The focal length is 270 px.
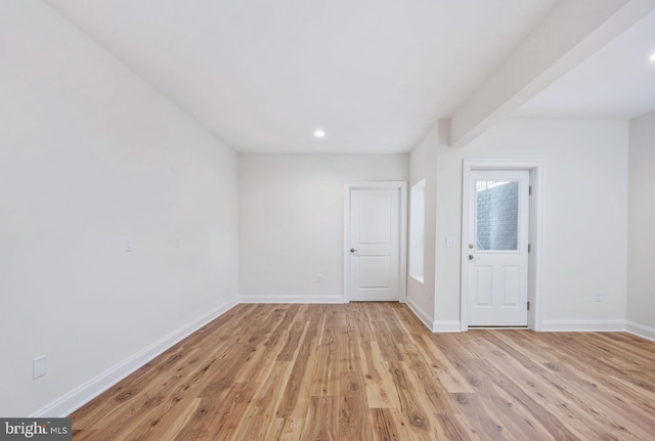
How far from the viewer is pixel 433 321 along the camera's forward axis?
10.9ft

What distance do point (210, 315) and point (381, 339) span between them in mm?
2286

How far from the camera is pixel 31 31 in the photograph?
157cm

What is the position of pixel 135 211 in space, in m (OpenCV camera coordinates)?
(-1.67, -0.08, 2.38)

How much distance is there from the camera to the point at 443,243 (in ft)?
10.9

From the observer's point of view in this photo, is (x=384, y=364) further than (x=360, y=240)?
No

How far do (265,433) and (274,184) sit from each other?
12.0 feet

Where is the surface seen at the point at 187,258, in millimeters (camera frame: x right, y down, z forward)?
(-1629, 442, 3197)

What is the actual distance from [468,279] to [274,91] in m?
3.07

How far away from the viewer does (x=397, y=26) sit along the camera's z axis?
1769mm

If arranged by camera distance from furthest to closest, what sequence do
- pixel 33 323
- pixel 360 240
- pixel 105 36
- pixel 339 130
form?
pixel 360 240 > pixel 339 130 > pixel 105 36 > pixel 33 323

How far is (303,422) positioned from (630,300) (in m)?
4.09

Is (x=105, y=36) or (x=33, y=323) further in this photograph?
(x=105, y=36)

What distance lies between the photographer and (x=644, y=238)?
3.17 m

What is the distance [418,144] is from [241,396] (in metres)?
3.83

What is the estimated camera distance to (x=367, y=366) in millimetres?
2443

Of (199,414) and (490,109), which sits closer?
(199,414)

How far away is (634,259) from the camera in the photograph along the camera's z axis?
128 inches

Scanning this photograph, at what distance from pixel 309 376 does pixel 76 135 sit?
8.07ft

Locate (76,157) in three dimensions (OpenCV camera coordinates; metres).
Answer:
(-1.69, -0.43, 1.84)

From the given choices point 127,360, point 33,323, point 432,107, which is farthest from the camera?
point 432,107

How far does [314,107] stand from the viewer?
9.79ft

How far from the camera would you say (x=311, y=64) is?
2203mm
